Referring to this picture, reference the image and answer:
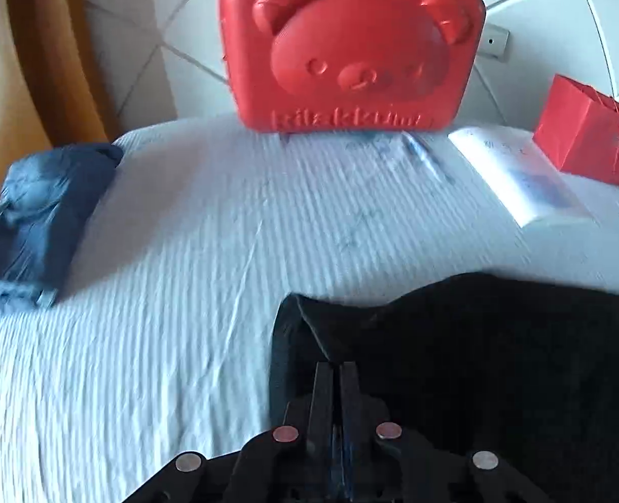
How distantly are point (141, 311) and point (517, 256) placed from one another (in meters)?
0.364

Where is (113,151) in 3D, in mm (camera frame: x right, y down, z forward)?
(-270, -145, 355)

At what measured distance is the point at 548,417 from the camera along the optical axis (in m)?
0.162

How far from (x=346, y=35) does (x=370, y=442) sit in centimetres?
33.3

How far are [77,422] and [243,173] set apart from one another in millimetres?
308

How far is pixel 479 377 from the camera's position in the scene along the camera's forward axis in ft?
0.621

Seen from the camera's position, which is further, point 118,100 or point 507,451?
point 118,100

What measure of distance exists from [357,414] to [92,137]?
73.2cm

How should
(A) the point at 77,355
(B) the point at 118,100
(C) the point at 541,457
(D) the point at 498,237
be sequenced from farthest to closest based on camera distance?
(B) the point at 118,100 > (D) the point at 498,237 > (A) the point at 77,355 > (C) the point at 541,457

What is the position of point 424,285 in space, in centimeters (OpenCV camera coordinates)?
(9.6, 2.7, 24.8)

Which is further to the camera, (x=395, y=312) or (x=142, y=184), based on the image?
(x=142, y=184)

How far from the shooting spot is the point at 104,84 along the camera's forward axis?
517mm

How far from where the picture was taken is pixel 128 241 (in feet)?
0.970

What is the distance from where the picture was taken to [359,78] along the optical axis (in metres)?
0.303

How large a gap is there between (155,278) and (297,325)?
0.484 feet

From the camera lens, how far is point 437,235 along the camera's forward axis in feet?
0.942

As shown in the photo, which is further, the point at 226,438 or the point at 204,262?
the point at 204,262

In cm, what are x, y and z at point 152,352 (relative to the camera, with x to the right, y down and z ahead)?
(-12.6, 7.6, 21.7)

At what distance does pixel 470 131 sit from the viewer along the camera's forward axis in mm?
400

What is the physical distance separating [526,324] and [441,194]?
171 millimetres

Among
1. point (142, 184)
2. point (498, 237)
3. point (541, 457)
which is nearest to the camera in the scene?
point (541, 457)

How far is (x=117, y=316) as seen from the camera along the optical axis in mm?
238

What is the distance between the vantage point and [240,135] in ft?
1.363
